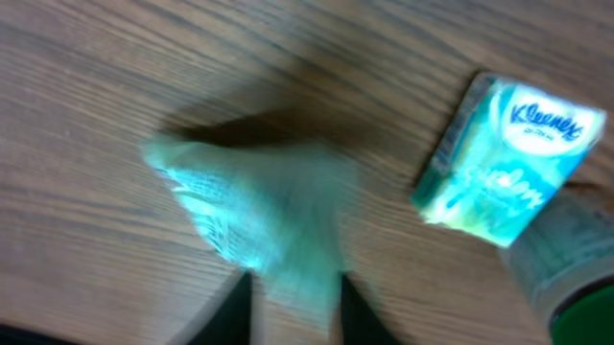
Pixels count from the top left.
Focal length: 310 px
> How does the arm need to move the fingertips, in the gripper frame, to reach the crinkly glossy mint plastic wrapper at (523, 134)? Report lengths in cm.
9.2 to the right, 3.1 up and 5.3 forward
